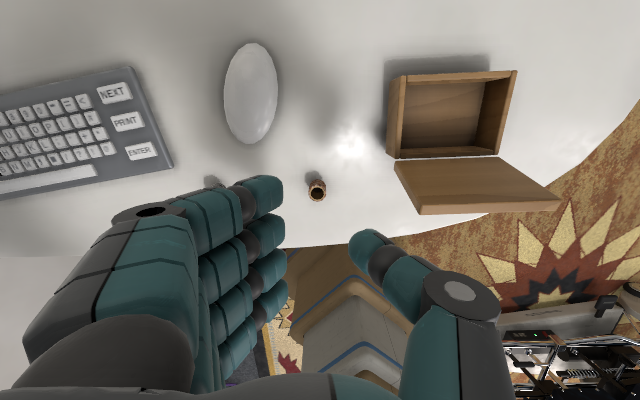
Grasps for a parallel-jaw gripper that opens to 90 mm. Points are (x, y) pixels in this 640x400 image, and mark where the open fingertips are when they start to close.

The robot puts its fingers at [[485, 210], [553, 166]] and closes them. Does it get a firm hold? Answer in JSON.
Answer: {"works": false, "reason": "slips"}

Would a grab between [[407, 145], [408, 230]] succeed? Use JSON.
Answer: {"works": false, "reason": "off_balance"}

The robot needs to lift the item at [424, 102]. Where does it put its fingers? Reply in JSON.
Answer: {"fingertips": [[513, 220], [524, 154]]}

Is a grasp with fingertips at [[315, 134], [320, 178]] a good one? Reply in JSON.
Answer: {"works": false, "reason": "finger_hits_object"}

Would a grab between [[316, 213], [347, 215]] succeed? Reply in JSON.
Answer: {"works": false, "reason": "misses"}

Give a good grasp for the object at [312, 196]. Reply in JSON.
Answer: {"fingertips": [[300, 186], [333, 188]]}

